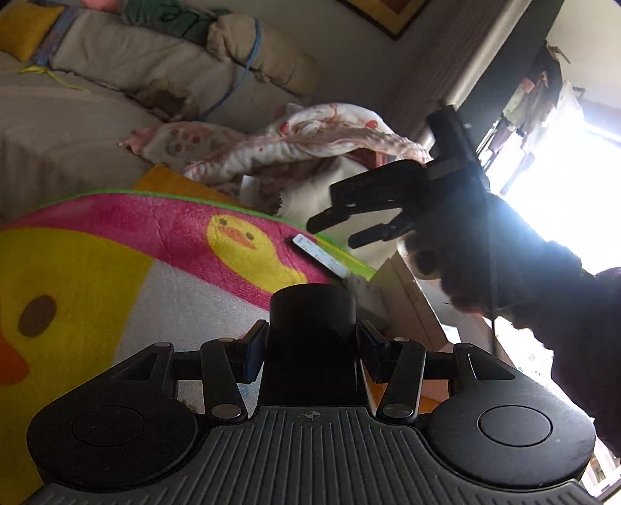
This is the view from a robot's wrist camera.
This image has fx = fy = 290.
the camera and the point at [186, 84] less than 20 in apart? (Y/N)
N
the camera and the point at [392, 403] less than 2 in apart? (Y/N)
N
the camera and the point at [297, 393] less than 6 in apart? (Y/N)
Y
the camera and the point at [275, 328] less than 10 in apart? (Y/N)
Y
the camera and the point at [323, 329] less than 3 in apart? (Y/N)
N
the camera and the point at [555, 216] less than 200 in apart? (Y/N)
Y
